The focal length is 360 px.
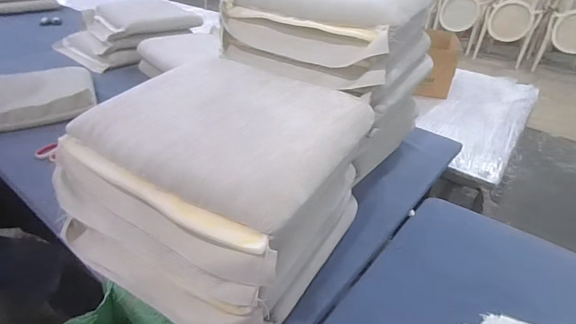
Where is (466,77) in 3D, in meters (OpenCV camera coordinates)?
(1.000, -0.475, 2.046)

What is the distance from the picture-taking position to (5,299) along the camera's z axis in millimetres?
1272

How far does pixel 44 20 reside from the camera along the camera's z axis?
207.5 centimetres

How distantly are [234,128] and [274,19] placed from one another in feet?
1.186

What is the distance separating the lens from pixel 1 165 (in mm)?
956

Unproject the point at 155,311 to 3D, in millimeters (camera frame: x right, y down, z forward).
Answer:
(-233, 263, 644)

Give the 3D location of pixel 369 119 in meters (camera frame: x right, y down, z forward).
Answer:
(0.149, -0.078, 0.669)

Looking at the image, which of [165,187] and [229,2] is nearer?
[165,187]

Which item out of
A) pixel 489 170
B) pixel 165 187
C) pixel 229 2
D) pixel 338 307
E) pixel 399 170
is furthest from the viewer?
pixel 489 170

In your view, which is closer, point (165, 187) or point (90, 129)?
point (165, 187)

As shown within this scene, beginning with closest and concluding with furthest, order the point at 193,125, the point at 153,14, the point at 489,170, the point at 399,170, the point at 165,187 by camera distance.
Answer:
the point at 165,187 < the point at 193,125 < the point at 399,170 < the point at 489,170 < the point at 153,14

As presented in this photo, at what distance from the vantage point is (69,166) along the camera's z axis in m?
0.639

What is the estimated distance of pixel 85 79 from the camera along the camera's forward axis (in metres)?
1.308

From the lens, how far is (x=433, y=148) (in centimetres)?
118.5

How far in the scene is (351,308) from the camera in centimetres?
69.9

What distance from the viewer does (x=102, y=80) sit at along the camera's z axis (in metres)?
1.421

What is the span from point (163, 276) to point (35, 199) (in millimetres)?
524

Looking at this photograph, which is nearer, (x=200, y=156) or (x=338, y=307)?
(x=200, y=156)

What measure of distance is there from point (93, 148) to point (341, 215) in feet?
1.583

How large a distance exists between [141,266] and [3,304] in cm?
105.2

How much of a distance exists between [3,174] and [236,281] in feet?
2.702

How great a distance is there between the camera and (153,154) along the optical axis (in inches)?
21.47

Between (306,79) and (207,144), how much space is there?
0.295 metres
